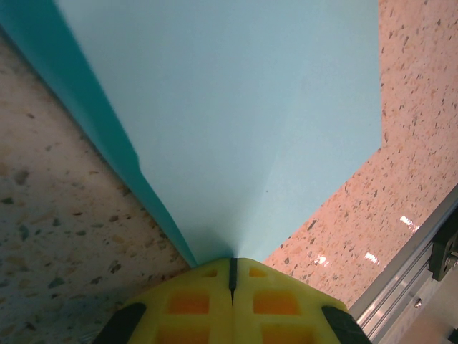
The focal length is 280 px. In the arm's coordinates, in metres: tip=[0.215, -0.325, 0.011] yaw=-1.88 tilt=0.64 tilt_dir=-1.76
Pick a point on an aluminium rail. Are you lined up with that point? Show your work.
Aluminium rail: at (411, 269)
Spot straight below the gripper: (229, 271)
Offset right in the image ≈ 0.188 m
Offset up in the image ≈ -0.099 m
Image right, in the arm's axes = (cos(yaw), sin(yaw)) = (cos(-1.88), sin(-1.88)) = (-0.304, -0.953)
Image up, in the arm's axes = (-sin(yaw), cos(yaw)) = (0.953, -0.304)
Move = offset right * image right + offset up * image up = 0.188 * (-0.304, -0.953) + (-0.099) * (0.953, -0.304) = (-0.151, -0.149) m
New position = tip + move = (0.215, -0.325) + (-0.151, -0.149) = (0.064, -0.474) m
Length of the move = sqrt((-0.151)^2 + (-0.149)^2) = 0.212 m
Lined up (within 0.02 m)? 0.212 >= 0.02, so no
